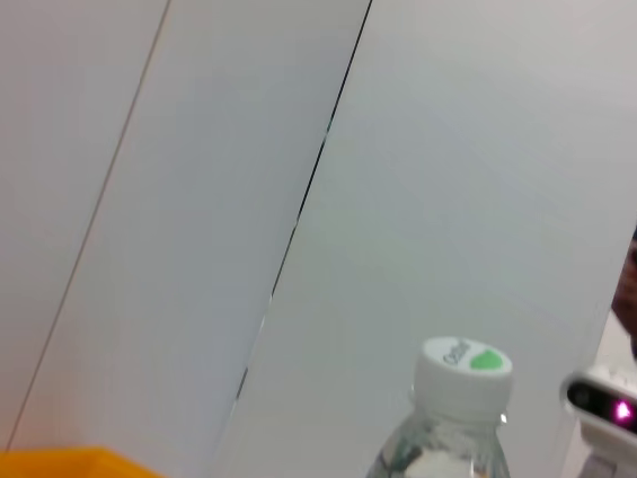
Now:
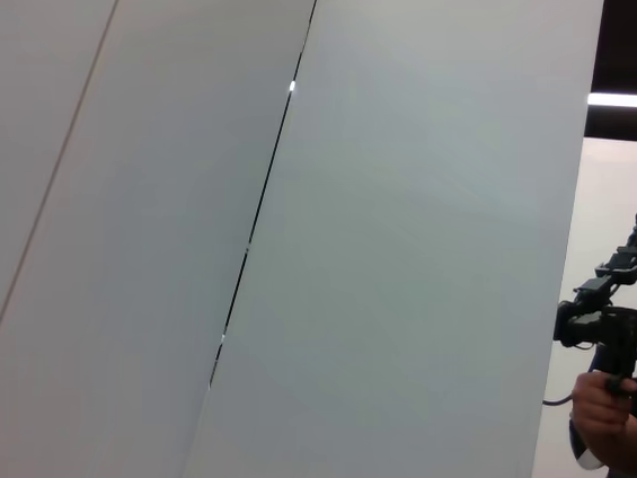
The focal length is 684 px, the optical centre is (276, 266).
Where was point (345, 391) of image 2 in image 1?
[414, 277]
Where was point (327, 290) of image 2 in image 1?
[405, 177]
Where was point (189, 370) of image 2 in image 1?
[266, 247]
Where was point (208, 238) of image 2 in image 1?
[290, 119]
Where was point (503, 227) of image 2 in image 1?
[595, 120]
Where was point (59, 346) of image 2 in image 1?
[152, 217]
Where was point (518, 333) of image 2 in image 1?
[596, 230]
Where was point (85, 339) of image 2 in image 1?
[175, 212]
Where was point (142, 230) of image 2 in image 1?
[230, 109]
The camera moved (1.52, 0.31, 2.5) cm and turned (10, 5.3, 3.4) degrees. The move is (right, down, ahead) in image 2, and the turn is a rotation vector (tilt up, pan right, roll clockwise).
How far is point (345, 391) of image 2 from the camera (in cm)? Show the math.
Match in image 1: (414, 277)
Lens distortion: small
Corrected for the turn = (414, 277) rotated by (-10, -5.3, -3.4) degrees = (355, 391)
Parallax in x = 355 − 345 = 10 px
Pixels from centre = 355 − 276 = 79 px
Depth = (focal length × move right − pixels from centre × move ahead) ÷ parallax = (684 × 1.52 − 79 × 2.5) ÷ 10 = (1039.68 − 197.5) ÷ 10 = 842.18 ÷ 10 = 84.2 cm
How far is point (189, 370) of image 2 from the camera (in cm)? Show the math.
Match in image 1: (266, 247)
Lens distortion: small
Corrected for the turn = (266, 247) rotated by (-10, -5.3, -3.4) degrees = (204, 370)
Parallax in x = 204 − 189 = 15 px
Pixels from centre = 204 − 276 = -72 px
Depth = (focal length × move right − pixels from centre × move ahead) ÷ parallax = (684 × 1.52 − (-72) × 2.5) ÷ 15 = (1039.68 − (-180)) ÷ 15 = 1219.68 ÷ 15 = 81.3 cm
